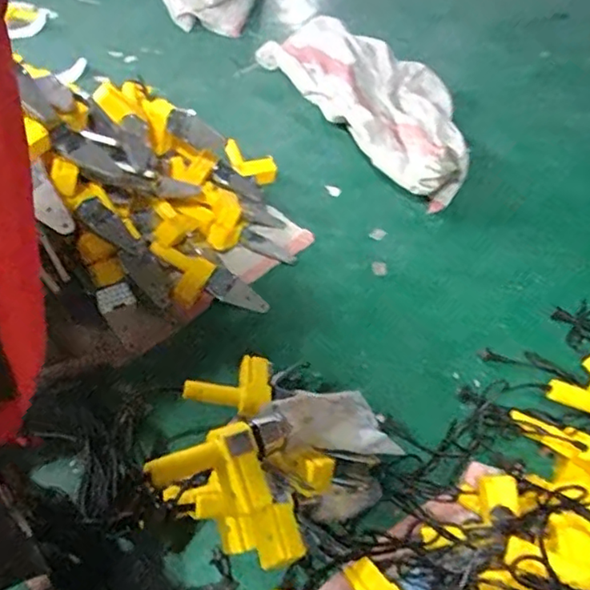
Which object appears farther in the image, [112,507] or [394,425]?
[394,425]

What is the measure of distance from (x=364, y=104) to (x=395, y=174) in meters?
0.293

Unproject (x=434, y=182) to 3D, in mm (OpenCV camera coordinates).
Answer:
(324, -261, 1381)

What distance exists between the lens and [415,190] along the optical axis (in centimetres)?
142.8

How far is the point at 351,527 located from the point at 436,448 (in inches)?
8.57

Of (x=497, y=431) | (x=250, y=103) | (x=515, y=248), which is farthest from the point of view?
(x=250, y=103)

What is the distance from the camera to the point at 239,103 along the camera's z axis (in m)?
1.845

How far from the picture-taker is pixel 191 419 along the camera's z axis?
1022mm

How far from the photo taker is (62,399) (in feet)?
3.273

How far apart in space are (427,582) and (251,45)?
172.1 cm

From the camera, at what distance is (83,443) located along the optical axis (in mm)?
957

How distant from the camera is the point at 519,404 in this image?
1076 mm

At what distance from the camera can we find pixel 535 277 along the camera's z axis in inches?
56.61

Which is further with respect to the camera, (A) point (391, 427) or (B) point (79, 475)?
(A) point (391, 427)

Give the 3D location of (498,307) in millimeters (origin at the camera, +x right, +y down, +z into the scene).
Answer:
(453, 29, 1320)

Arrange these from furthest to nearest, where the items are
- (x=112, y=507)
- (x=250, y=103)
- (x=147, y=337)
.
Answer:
(x=250, y=103) → (x=147, y=337) → (x=112, y=507)

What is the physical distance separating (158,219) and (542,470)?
89.2cm

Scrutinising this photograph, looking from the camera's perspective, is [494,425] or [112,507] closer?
[112,507]

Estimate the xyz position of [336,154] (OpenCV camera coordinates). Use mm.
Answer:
(112, -383, 1600)

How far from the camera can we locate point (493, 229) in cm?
155.0

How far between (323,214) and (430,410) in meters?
0.582

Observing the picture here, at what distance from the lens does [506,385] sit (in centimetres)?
110.3

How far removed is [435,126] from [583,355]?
62.7 centimetres
